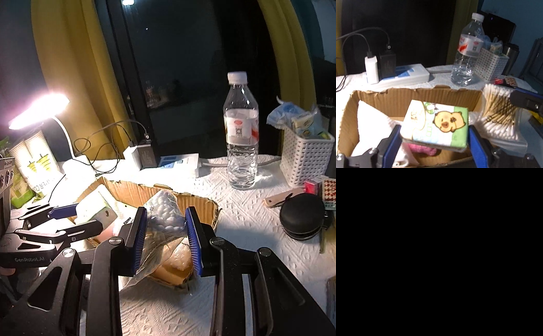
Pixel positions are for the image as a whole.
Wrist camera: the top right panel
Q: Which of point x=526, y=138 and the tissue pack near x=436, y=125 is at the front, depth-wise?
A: The tissue pack near x=436, y=125.
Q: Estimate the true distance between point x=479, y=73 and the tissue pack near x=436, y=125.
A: 39.0 centimetres.
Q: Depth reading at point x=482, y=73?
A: 43.9 centimetres.
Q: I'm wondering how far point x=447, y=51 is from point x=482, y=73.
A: 61.1 centimetres.
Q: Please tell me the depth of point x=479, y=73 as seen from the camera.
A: 45.2 centimetres.
